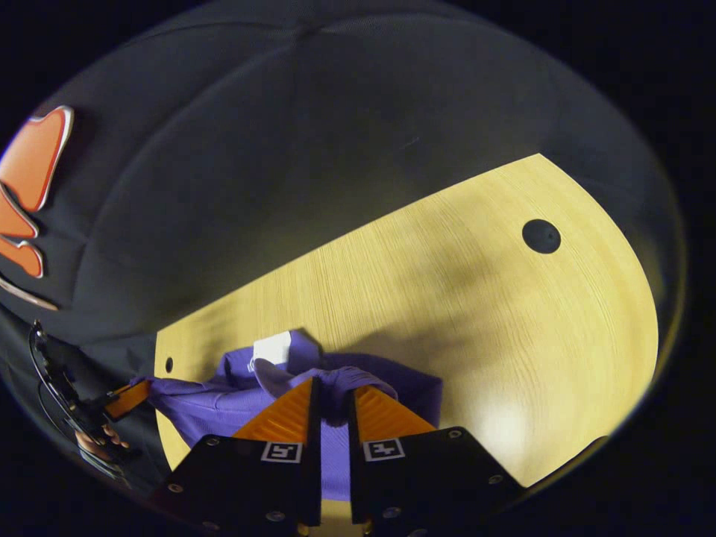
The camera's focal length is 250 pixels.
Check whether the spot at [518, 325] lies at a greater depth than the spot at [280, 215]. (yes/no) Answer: no
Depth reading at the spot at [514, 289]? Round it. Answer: around 23 cm
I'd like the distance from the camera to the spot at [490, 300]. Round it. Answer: around 23 cm
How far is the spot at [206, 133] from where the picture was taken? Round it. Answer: around 13 cm
